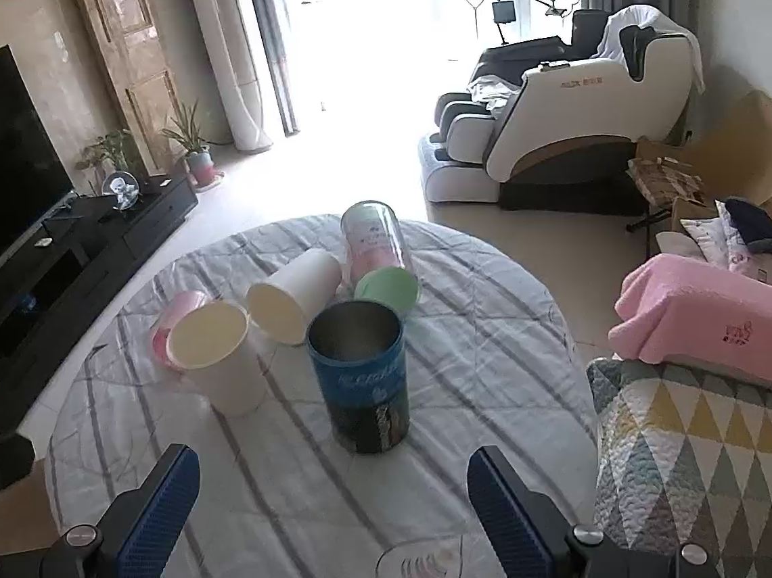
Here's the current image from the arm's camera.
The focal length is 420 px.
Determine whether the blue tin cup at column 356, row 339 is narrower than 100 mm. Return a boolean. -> true
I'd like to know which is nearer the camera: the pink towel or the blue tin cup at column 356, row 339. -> the blue tin cup
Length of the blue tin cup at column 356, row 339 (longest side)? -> about 119 mm
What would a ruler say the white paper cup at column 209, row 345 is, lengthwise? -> about 100 mm
